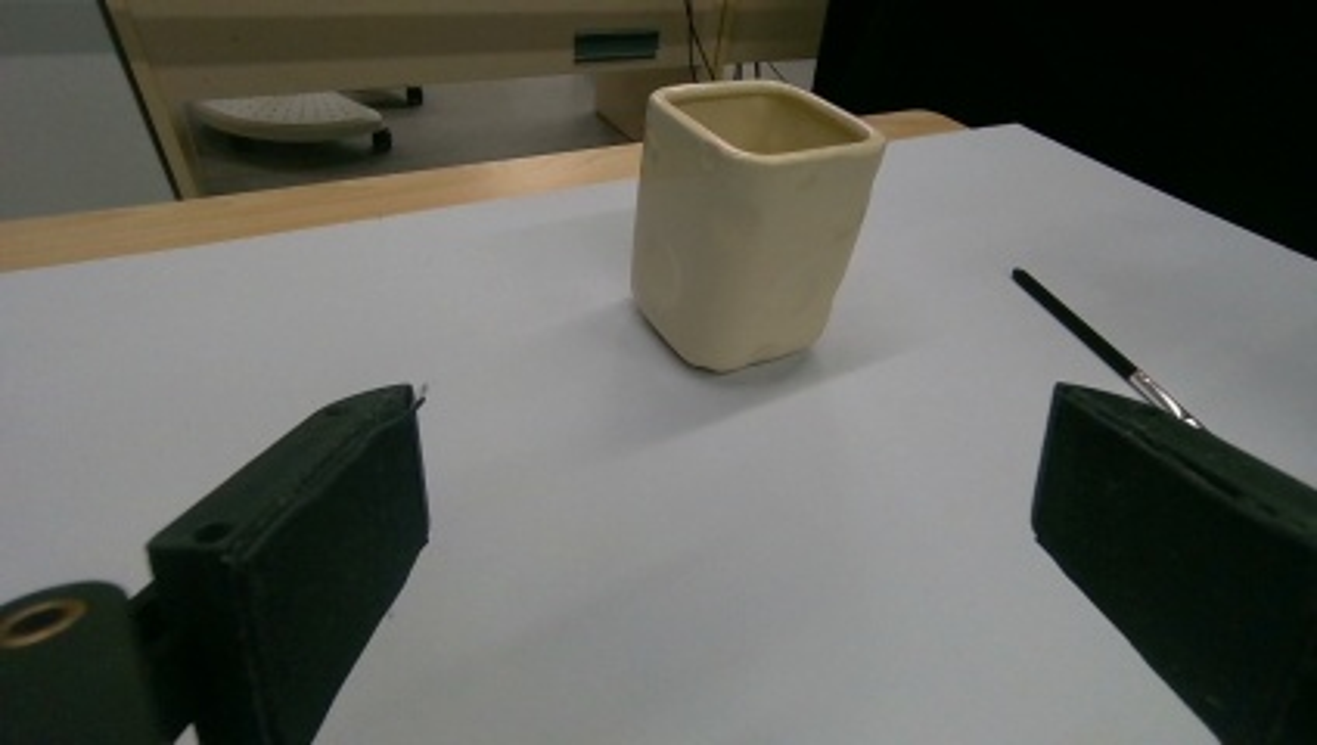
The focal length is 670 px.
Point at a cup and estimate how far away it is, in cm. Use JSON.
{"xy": [762, 159], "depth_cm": 24.0}
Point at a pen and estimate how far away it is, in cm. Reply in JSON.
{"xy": [1141, 380], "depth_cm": 34.8}
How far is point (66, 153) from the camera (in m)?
1.090
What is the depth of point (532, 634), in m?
0.208
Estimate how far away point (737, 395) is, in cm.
30.4
